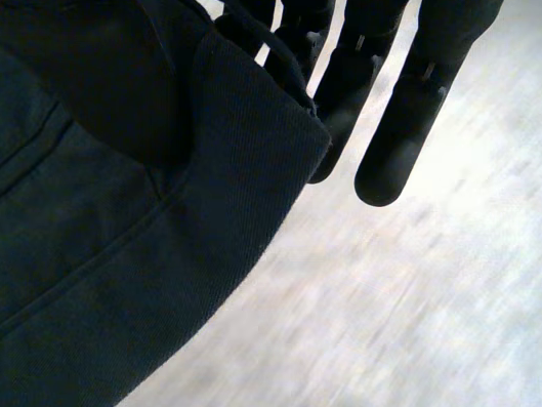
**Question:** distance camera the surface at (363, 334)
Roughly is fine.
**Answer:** 53 cm.

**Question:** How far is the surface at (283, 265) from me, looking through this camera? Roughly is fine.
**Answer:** 56 cm.

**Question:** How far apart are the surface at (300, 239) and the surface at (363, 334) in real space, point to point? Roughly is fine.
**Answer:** 15 cm.

